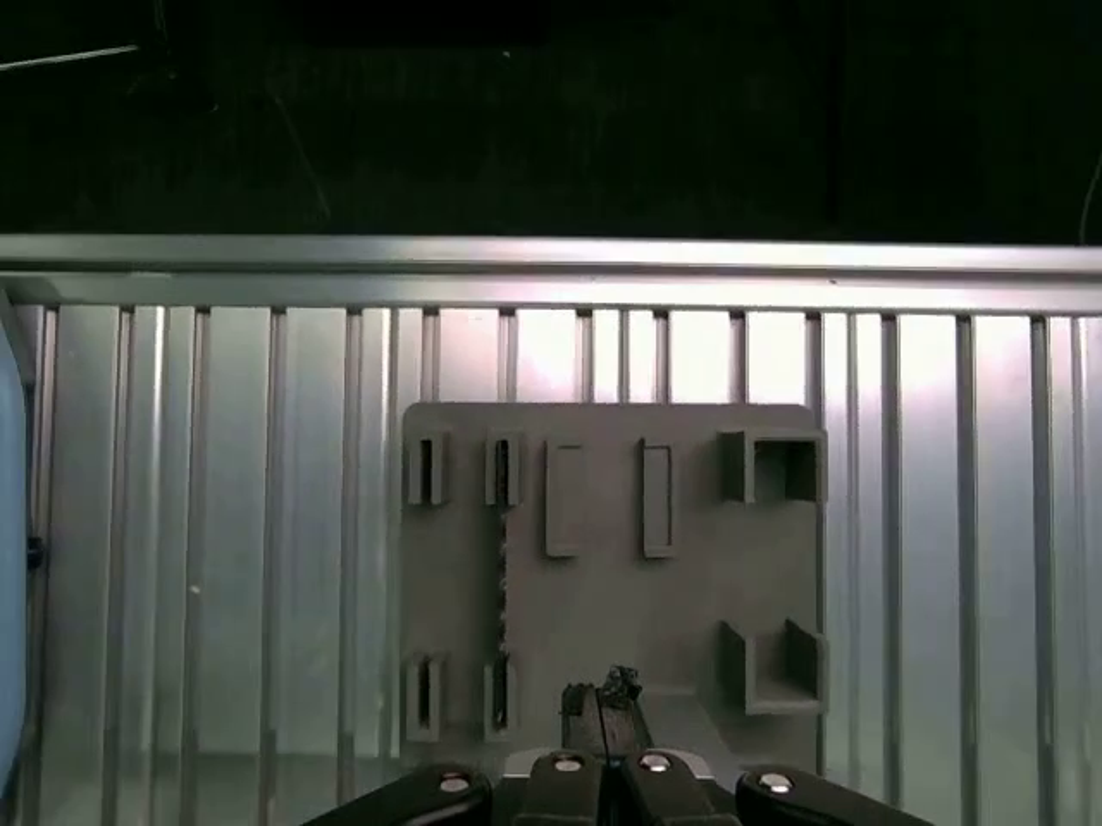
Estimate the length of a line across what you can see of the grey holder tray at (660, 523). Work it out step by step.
Actual size ≈ 20.9 cm
Opposite edges: (401, 585), (816, 588)
Apparent size = √((816 − 401)² + (588 − 585)²) = 415 px
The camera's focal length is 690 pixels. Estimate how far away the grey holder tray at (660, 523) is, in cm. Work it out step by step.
Distance from the camera = focal length × actual size ÷ apparent size = 690 × 20.9 ÷ 415 = 34.7 cm
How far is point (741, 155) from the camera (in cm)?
115.5
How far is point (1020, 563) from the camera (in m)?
0.350
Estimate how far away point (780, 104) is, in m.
1.160
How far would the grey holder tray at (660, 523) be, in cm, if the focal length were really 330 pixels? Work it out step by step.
Distance from the camera = focal length × actual size ÷ apparent size = 330 × 20.9 ÷ 415 = 16.6 cm
